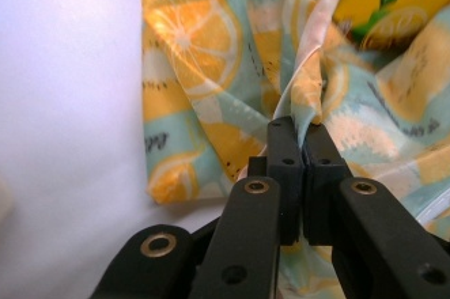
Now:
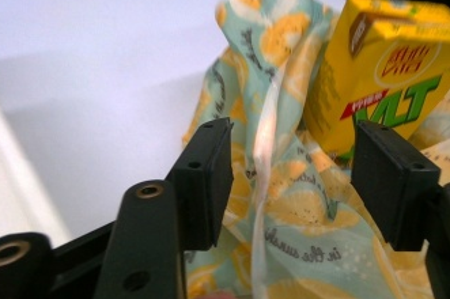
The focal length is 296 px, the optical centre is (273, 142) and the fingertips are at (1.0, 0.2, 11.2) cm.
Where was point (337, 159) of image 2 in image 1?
[351, 34]
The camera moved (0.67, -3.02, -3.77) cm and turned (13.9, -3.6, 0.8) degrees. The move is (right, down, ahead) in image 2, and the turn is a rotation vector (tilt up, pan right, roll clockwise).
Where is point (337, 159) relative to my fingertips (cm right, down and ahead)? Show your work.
Match in image 1: (351, 34)
Lens distortion: small
With the camera's turn undone = (351, 34) rotated by (-13.9, 3.6, -0.8) degrees = (365, 108)
Disparity in y = 108 − 159 = -51 px
Pixels from centre = 108 − 142 = -34 px
Depth = (focal length × move down − pixels from centre × move ahead) / disparity = (296 × (-3.02) − (-34) × (-3.77)) / (-51) = (-893.92 − 128.18) / (-51) = -1022.1 / (-51) = 20.0 cm
Right of the camera = (x − centre x) × depth / focal length = (337 − 273) × 20.0 / 296 = 4.3 cm
Down from the camera = (y − centre y) × depth / focal length = (159 − 142) × 20.0 / 296 = 1.1 cm
From the fingertips = (right, down, depth) − fingertips = (4.3, 1.1, 20.0) − (1.0, 0.2, 11.2) = (3.3, 0.9, 8.8) cm
Between the fingers? no
